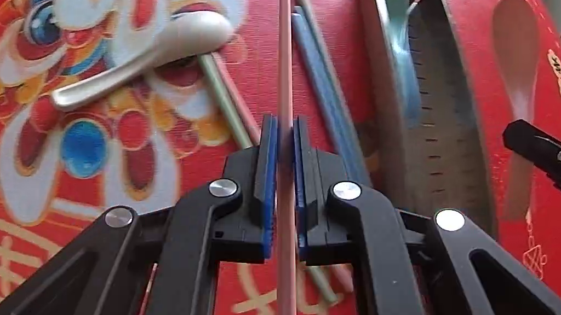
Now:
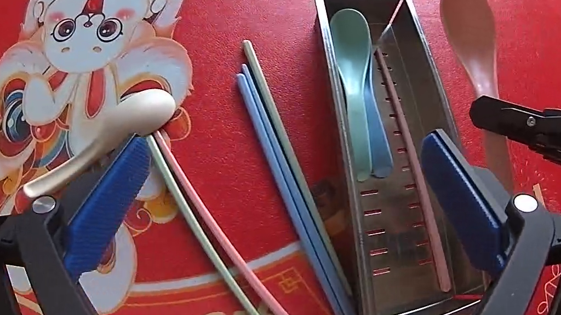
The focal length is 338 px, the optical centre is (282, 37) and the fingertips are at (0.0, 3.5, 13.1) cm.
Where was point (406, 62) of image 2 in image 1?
[432, 34]
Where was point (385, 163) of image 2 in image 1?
[415, 116]
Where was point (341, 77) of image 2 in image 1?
[388, 34]
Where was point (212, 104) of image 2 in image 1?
[266, 36]
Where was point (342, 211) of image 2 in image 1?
[378, 152]
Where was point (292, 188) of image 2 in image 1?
[340, 123]
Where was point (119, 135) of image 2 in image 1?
[172, 52]
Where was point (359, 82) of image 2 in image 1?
[398, 42]
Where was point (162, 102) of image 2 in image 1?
[220, 25]
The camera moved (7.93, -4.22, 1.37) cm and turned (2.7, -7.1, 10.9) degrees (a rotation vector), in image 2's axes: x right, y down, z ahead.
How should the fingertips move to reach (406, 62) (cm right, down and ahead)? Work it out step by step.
Same point in image 1: (432, 34)
Lens distortion: too large to triangulate
Estimated depth ≈ 29.9 cm
Right of the camera ≈ 11.5 cm
Down from the camera ≈ 2.3 cm
From the fingertips = (right, down, depth) − fingertips = (11.5, 2.3, 29.9) − (0.0, 3.5, 13.1) = (11.5, -1.2, 16.8) cm
Between the fingers? no
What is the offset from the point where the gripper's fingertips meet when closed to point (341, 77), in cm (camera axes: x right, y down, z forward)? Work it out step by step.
Same point in image 1: (388, 34)
Lens distortion: small
Without the rotation = (388, 34) rotated by (-2.7, 7.1, -10.9) degrees = (435, 25)
Disparity in x = 435 − 341 = 94 px
Pixels from centre = 435 − 282 = 153 px
Depth = (focal length × move right − pixels from centre × move ahead) ÷ disparity = (338 × 7.93 − 153 × 1.37) ÷ 94 = (2680.34 − 209.61) ÷ 94 = 2470.73 ÷ 94 = 26.3 cm
Right of the camera = (x − centre x) × depth ÷ focal length = (341 − 282) × 26.3 ÷ 338 = 4.6 cm
Down from the camera = (y − centre y) × depth ÷ focal length = (77 − 37) × 26.3 ÷ 338 = 3.1 cm
From the fingertips = (right, down, depth) − fingertips = (4.6, 3.1, 26.3) − (0.0, 3.5, 13.1) = (4.6, -0.4, 13.2) cm
Between the fingers? no
